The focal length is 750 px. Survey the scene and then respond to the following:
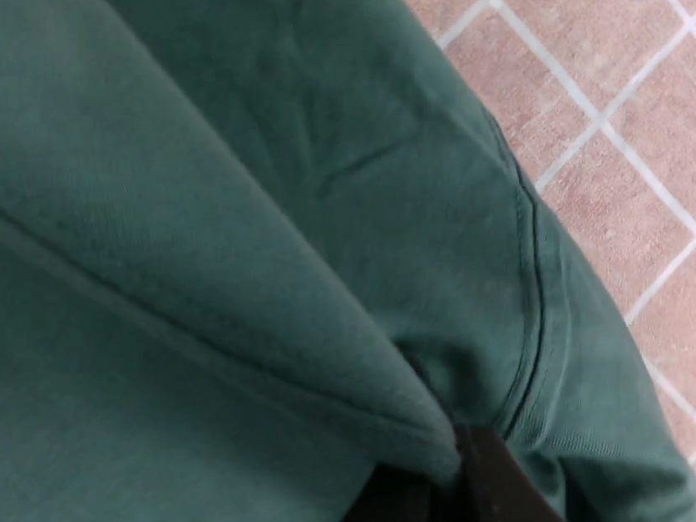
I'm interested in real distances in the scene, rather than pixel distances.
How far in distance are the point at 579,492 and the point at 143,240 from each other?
14.3 cm

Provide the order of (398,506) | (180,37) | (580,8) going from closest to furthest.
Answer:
(398,506) < (180,37) < (580,8)

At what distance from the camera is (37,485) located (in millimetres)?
168

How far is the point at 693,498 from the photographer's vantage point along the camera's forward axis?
216mm

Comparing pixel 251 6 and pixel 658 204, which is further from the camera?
pixel 658 204

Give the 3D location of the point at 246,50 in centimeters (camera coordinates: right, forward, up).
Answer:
(-2.5, 19.3, 5.2)

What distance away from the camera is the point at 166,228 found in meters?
0.15

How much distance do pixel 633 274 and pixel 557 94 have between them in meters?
0.06

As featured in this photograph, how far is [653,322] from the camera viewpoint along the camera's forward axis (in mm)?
223

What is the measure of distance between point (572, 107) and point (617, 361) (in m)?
0.07

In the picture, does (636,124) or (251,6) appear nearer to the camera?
(251,6)

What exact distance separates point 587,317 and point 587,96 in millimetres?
66

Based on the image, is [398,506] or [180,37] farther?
[180,37]

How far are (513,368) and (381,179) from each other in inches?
2.37

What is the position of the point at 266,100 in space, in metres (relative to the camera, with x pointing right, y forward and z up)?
(-0.020, 0.194, 0.040)

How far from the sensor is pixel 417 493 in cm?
9.1

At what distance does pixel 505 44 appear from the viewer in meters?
0.21

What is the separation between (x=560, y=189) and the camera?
216mm

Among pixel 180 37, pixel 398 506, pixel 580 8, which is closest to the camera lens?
pixel 398 506

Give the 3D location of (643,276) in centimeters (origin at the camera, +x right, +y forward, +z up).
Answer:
(8.9, 22.1, -0.5)

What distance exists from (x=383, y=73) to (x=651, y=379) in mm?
123

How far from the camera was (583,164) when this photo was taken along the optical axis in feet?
0.71

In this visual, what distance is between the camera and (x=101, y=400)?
0.17 metres
